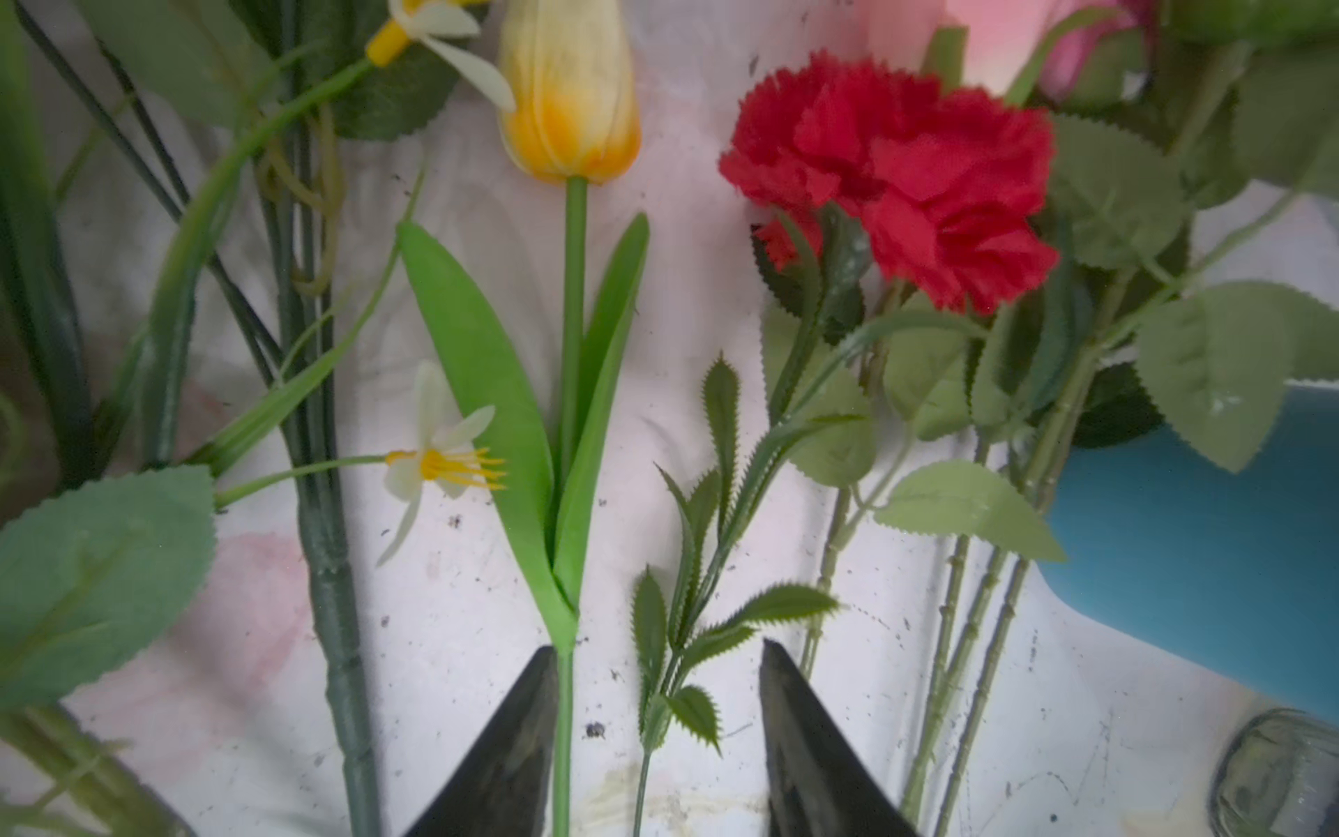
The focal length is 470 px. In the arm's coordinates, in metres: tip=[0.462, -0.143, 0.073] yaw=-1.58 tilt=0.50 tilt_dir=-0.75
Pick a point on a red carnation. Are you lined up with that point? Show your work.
Red carnation: at (898, 173)
Where the gripper would land: (602, 566)
Gap right in the picture ≈ 0.042 m
Gap up in the picture ≈ 0.091 m
Picture right, in the arm's axes = (cos(yaw), sin(yaw)) = (cos(-1.58), sin(-1.58)) = (-0.009, -1.000)
Picture up, in the arm's axes = (-sin(yaw), cos(yaw)) = (1.000, -0.009)
Move = gap right · picture right + gap up · picture up = 0.042 · (-0.009, -1.000) + 0.091 · (1.000, -0.009) = (0.091, -0.043) m
Target = tip + move = (0.462, -0.143) + (0.091, -0.043) = (0.553, -0.186) m
Distance to move = √(0.091² + (-0.043)²) = 0.101 m
Lined up (within 0.02 m)? 0.101 ≥ 0.02, so no
